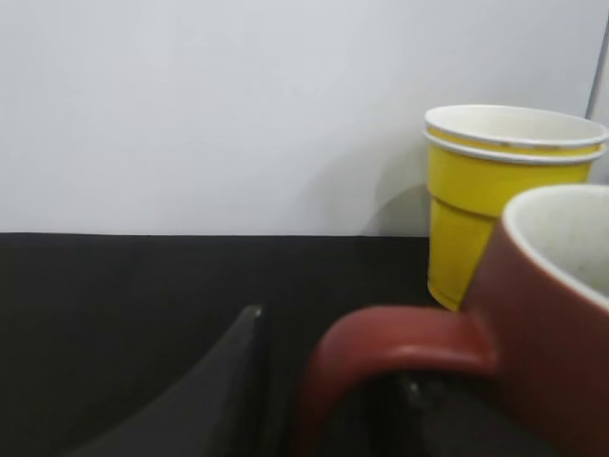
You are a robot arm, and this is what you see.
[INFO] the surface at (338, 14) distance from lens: 23.7 cm
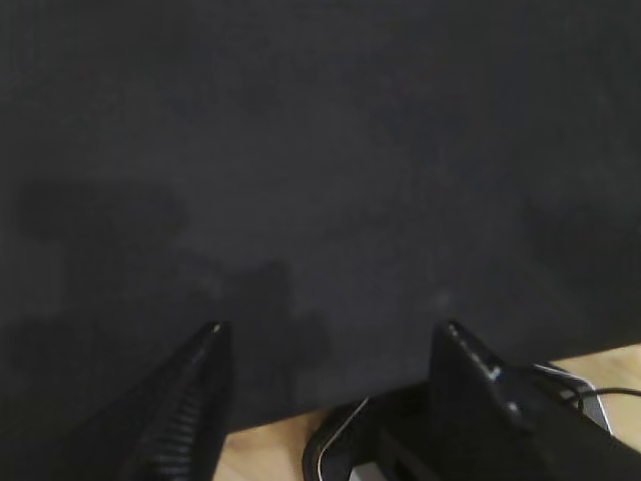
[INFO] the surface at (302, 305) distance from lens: 24.6 cm
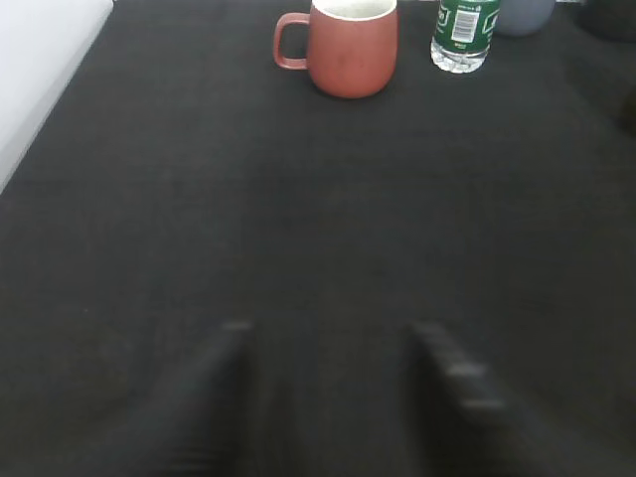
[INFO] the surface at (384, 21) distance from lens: 42.5 cm
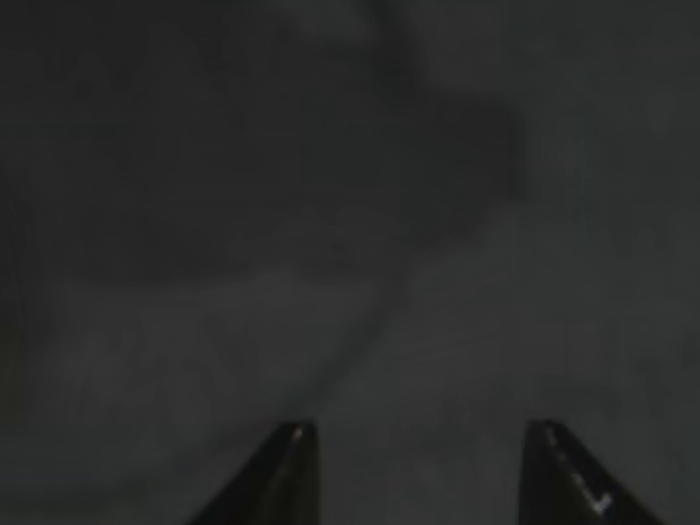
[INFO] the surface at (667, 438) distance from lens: 19.3 cm
